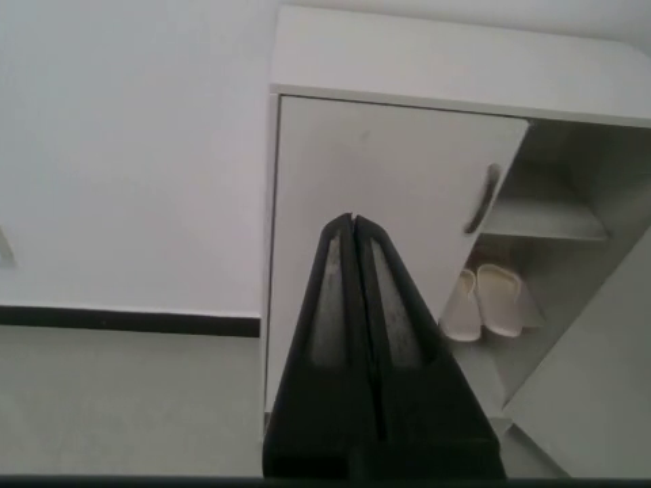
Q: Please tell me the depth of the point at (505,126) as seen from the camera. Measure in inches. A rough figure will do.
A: roughly 16 inches
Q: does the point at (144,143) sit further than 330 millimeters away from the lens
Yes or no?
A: yes
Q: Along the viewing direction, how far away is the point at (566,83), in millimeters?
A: roughly 466 millimeters
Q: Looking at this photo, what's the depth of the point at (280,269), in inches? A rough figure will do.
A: roughly 20 inches
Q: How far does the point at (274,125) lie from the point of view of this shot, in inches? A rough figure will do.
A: roughly 15 inches
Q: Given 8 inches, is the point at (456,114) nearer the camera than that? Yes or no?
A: no
